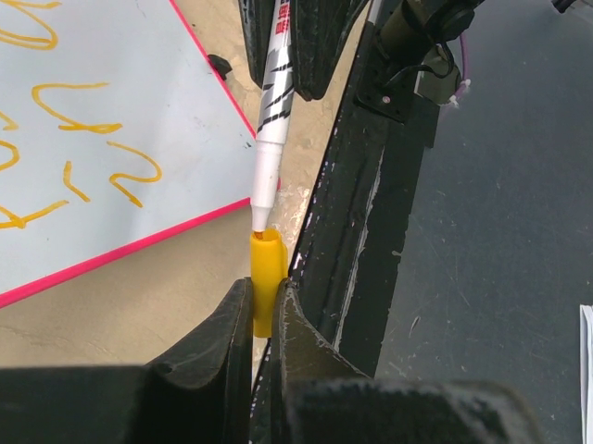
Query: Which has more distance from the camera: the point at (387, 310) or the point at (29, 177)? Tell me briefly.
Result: The more distant is the point at (387, 310).
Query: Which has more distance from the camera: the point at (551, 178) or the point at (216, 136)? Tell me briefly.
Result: The more distant is the point at (551, 178).
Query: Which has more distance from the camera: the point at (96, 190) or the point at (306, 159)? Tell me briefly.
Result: The more distant is the point at (306, 159).
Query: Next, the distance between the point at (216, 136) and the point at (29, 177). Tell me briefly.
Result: I get 16.4 cm.
